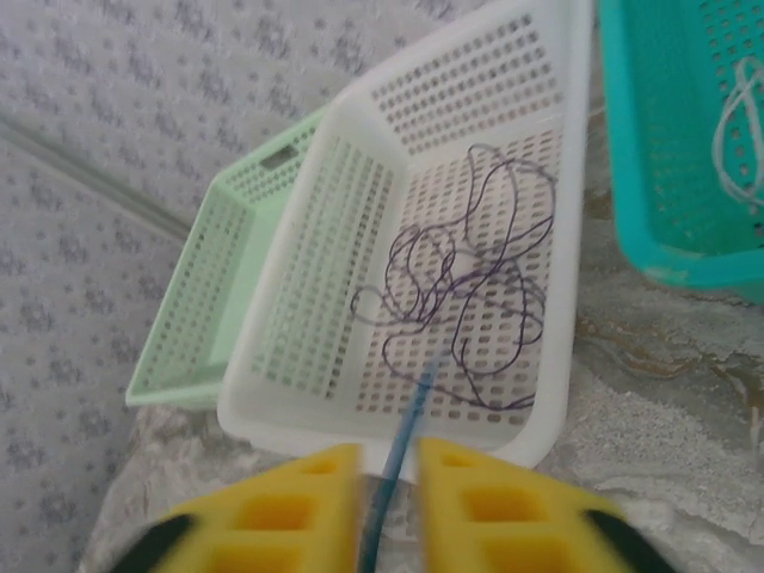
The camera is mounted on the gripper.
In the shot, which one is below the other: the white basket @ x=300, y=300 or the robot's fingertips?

In the shot, the robot's fingertips are below the white basket @ x=300, y=300.

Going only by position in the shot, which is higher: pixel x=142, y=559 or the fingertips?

In the shot, the fingertips appear higher than pixel x=142, y=559.

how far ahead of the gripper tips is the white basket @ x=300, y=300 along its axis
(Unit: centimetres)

Approximately 29.0 centimetres.

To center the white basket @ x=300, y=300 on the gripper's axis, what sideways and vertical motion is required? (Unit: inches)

Go 2.8 inches left and 4.3 inches down.

